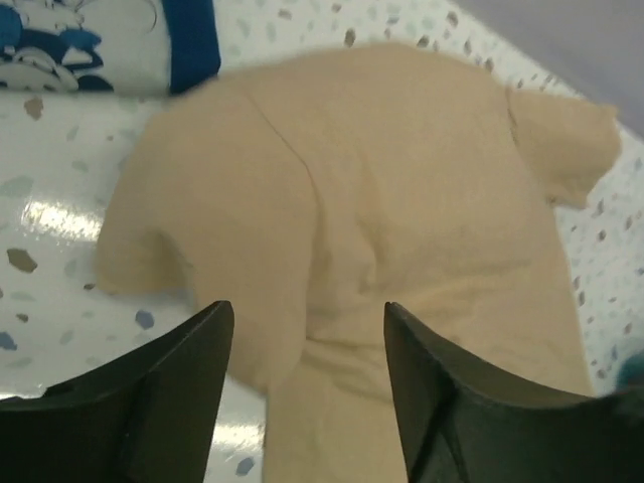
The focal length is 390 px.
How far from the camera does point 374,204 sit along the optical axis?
1.149 feet

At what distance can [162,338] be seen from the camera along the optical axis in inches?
4.05

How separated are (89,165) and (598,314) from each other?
647 millimetres

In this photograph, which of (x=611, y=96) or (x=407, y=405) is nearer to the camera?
(x=407, y=405)

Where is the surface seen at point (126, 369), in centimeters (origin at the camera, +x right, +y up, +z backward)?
(-4.3, -2.6, -8.2)

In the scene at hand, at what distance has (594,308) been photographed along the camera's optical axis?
1.820ft

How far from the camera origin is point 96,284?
29.1 centimetres

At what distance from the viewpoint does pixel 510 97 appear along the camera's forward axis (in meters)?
0.511

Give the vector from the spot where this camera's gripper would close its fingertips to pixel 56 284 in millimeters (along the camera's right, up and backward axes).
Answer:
(-188, -4, -132)

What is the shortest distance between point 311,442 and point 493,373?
310mm

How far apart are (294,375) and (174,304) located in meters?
0.121

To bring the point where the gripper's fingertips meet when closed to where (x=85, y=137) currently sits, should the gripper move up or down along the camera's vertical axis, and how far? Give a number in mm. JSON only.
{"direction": "up", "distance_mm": 107}

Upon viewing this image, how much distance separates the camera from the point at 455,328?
427 mm

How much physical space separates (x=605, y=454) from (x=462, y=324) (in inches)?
16.48

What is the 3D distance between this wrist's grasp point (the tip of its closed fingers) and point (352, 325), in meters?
0.241

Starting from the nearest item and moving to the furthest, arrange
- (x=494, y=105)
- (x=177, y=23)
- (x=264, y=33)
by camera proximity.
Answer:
(x=177, y=23) → (x=264, y=33) → (x=494, y=105)

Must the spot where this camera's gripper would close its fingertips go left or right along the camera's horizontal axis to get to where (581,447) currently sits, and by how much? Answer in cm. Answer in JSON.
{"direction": "right", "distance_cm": 3.4}

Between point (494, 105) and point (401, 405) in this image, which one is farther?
point (494, 105)

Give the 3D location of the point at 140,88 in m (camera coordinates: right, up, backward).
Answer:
(-0.146, 0.122, -0.302)

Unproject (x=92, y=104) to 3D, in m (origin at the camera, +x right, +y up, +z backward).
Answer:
(-0.186, 0.111, -0.305)

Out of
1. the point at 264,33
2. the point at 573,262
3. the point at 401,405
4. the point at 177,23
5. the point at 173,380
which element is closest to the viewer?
the point at 173,380

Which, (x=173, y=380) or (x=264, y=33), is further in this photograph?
(x=264, y=33)

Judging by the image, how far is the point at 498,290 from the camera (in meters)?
0.457

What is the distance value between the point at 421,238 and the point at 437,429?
30.2cm

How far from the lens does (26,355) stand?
268 mm

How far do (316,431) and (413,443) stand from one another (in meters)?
0.281

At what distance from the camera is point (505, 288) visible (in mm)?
467
